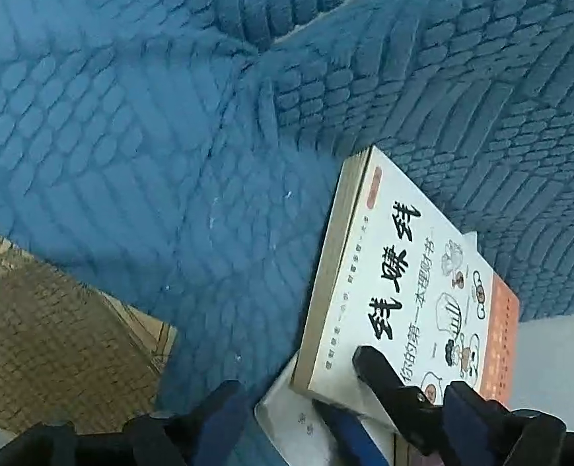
Query: Which is nearer in depth, the point at (305, 452) or the point at (483, 386)?
(a) the point at (305, 452)
(b) the point at (483, 386)
Result: (a)
Query: Pick the nearer of the point at (361, 415) and the point at (96, 41).
(a) the point at (361, 415)
(b) the point at (96, 41)
Result: (b)
Query: Report the depth value at the point at (470, 0).
(a) 4.5cm
(b) 38.7cm
(c) 9.2cm
(d) 18.9cm
Result: (d)
Query: 4cm — is the point at (78, 445) closer than that to the camera?
(a) No
(b) Yes
Result: (a)
Query: Along the viewing direction, how far away is the point at (467, 424)?
(a) 34.7cm
(b) 10.4cm
(c) 5.7cm
(d) 19.0cm
Result: (b)
Query: Quick check: how far is the point at (96, 41) from the point at (305, 452)?
(a) 36.0cm
(b) 22.6cm
Result: (b)
Query: Next, the distance between the point at (467, 424) and the point at (470, 0).
(a) 17.5cm
(b) 9.0cm
(c) 34.2cm
Result: (a)
